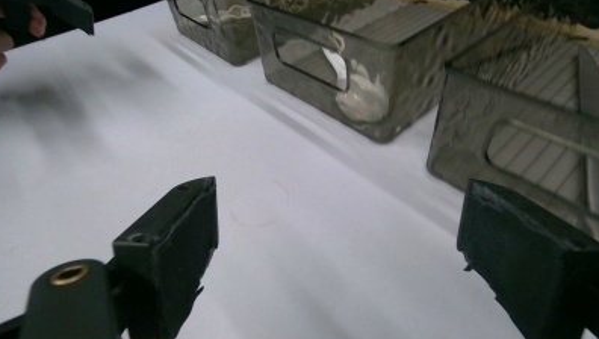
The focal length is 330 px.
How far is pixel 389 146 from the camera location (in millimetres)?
238

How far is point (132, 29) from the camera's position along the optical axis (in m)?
0.461

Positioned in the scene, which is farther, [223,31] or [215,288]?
[223,31]

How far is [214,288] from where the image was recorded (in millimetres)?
179

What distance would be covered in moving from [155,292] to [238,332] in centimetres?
11.3

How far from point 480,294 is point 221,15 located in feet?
1.002

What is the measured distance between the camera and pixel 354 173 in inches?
8.86

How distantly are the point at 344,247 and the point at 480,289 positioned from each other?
71 millimetres

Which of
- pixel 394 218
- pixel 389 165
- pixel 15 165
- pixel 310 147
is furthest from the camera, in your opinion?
pixel 15 165

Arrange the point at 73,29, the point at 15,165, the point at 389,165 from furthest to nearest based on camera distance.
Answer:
the point at 73,29 > the point at 15,165 > the point at 389,165

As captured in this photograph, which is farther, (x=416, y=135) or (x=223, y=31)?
(x=223, y=31)

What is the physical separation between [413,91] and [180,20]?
0.312 meters

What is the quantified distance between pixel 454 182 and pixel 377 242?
0.212ft

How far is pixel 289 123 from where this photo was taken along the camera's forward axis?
0.272 metres

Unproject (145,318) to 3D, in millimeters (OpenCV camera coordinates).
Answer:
(-30, 30, 65)

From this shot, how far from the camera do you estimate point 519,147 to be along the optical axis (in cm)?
22.1

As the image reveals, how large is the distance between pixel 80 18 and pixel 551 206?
1.233ft

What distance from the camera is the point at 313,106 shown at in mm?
282

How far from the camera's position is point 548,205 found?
0.529ft

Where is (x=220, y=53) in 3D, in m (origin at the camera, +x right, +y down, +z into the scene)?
(-0.087, -0.127, 0.363)

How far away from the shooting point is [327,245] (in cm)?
18.8

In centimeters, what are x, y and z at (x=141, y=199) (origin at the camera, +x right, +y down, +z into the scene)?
(-11.1, 2.1, 23.3)

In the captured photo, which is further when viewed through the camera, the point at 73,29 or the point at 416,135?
the point at 73,29
